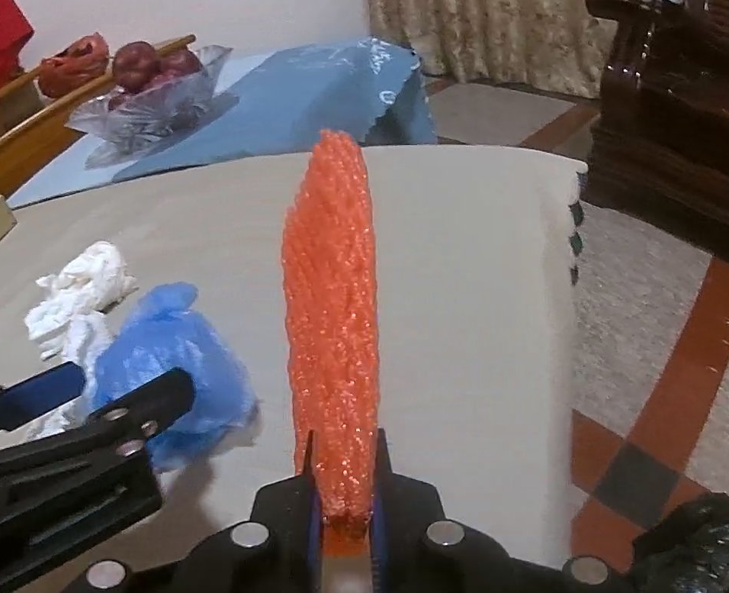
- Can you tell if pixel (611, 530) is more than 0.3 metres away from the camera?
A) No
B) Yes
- B) Yes
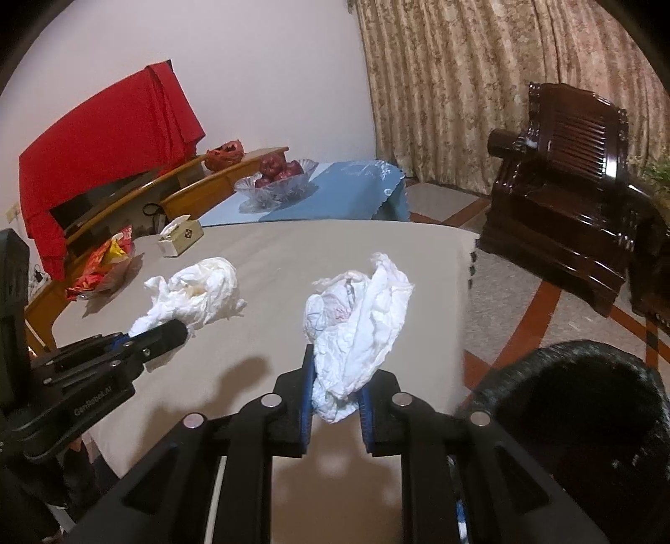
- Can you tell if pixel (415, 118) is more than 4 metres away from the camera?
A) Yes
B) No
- B) No
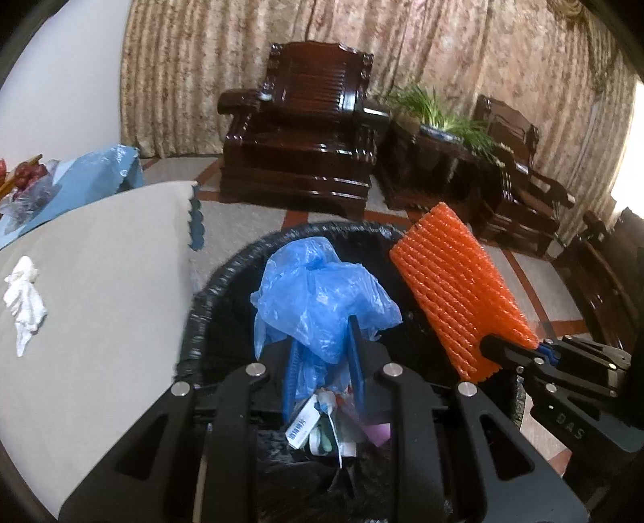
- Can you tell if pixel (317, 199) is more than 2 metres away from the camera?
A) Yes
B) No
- B) No
